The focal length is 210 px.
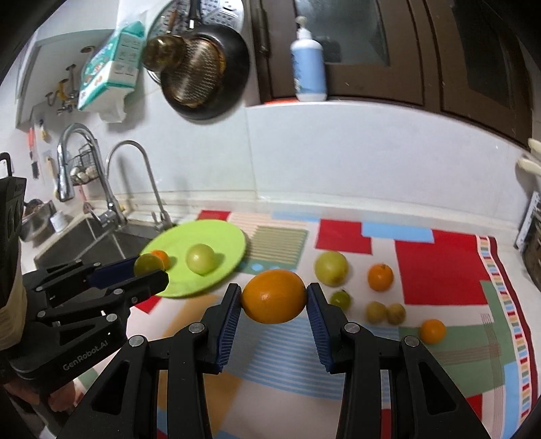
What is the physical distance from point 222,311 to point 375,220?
1.258ft

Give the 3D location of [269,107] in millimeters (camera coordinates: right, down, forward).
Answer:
(-8, -239, 350)

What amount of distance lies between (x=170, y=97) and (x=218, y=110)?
0.401 feet

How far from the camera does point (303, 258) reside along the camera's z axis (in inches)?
13.76

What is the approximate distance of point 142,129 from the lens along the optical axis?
1.498 feet

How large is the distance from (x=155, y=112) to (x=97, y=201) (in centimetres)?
67.4

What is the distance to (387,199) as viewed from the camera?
377mm

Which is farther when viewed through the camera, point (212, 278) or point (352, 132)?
point (352, 132)

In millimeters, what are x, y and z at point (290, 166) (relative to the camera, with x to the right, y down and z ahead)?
(36, -133, 408)

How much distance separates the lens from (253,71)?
35.0 cm

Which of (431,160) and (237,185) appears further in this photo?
(237,185)

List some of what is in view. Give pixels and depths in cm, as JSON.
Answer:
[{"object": "patterned mat", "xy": [439, 270], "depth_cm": 27.1}, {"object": "pale green fruit", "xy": [331, 268], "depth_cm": 27.1}, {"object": "small green fruit", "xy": [339, 298], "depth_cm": 24.4}]

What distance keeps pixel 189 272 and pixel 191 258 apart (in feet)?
0.136

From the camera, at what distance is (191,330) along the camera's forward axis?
2.80 inches

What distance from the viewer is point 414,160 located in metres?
0.314

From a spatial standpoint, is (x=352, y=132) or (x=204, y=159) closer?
(x=352, y=132)

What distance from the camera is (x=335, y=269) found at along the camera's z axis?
0.269 m

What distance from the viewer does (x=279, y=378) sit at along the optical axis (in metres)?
0.184
